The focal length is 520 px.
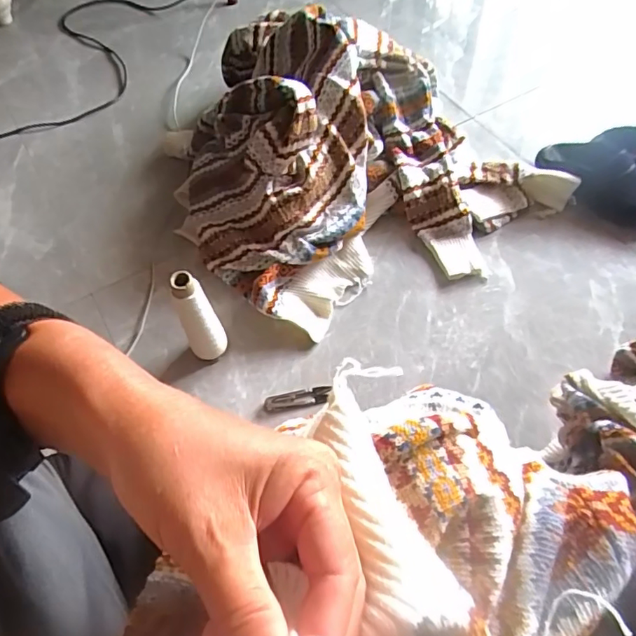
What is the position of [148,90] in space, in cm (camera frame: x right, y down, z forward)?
(-37.4, -50.3, 115.0)

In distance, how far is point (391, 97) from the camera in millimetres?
904

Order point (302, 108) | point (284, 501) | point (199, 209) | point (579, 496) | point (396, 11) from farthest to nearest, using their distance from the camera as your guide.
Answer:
point (396, 11), point (199, 209), point (302, 108), point (579, 496), point (284, 501)

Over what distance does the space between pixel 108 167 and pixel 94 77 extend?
0.28 metres

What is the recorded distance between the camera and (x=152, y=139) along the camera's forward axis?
102.0 cm

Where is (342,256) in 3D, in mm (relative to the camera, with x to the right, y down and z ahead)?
(39, -100, 842)

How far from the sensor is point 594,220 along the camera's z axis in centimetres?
86.1

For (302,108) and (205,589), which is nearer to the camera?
(205,589)

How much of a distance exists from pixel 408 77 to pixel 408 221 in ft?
0.89

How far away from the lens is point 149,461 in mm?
184

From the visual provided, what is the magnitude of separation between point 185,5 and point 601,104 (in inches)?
47.83

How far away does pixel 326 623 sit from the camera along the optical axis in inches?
6.69

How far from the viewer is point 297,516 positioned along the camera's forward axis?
0.622 ft

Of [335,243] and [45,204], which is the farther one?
[45,204]

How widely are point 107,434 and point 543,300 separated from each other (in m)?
0.74

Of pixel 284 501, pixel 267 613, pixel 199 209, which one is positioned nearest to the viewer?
pixel 267 613

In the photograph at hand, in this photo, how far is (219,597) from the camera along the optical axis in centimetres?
16.9

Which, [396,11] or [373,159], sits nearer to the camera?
[373,159]

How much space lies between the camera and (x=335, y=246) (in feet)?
2.73

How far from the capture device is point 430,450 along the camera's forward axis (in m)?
0.26

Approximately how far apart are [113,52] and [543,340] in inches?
42.49

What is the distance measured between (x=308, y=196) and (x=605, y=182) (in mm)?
491

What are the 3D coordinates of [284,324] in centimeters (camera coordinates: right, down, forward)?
(-5.1, 1.0, 79.8)
